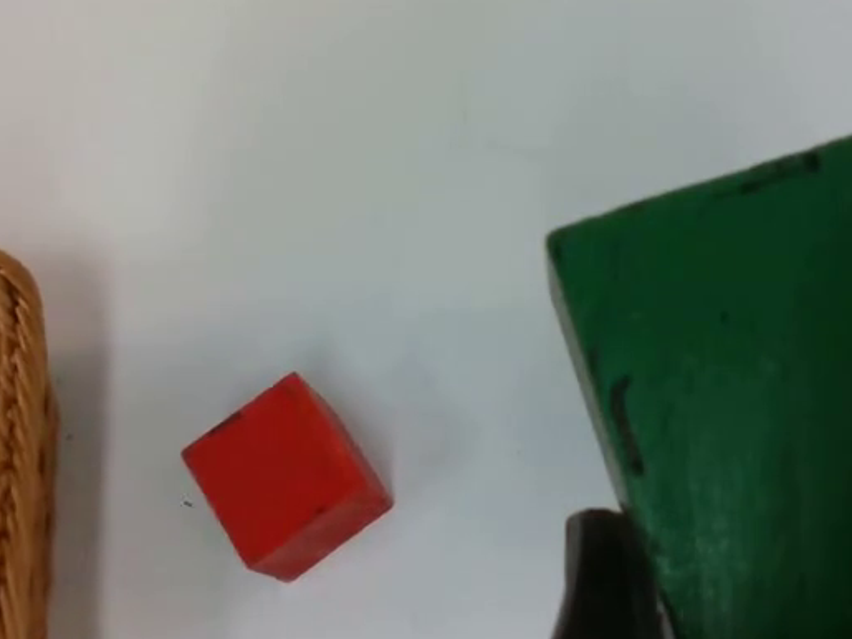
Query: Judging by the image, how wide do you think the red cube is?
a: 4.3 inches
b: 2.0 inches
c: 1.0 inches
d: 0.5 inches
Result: b: 2.0 inches
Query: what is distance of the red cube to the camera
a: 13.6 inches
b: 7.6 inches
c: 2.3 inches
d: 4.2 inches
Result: a: 13.6 inches
